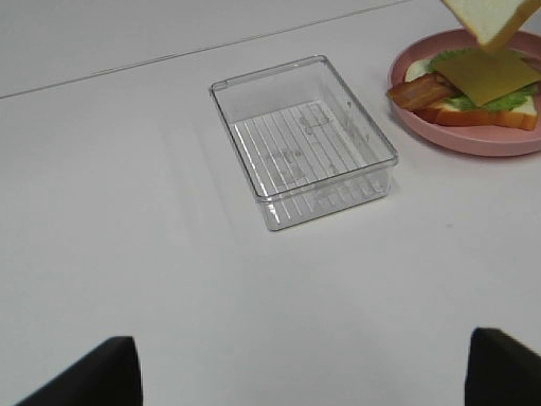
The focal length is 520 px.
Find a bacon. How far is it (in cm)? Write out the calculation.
Location: (420, 92)
Edge pixels: (394, 101), (449, 82)
Size in the image = √((449 − 394)² + (101 − 82)²) = 58 px
Physical size ≈ 5.9 cm
Depth = focal length × physical size ÷ size in the image = 520 × 5.9 ÷ 58 = 52.9 cm
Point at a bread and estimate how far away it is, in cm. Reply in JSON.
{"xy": [490, 20], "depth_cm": 45.2}
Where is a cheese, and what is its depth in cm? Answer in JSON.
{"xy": [486, 76], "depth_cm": 54.5}
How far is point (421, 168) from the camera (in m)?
0.52
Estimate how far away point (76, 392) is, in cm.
9.1
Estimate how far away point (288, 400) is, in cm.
36.9
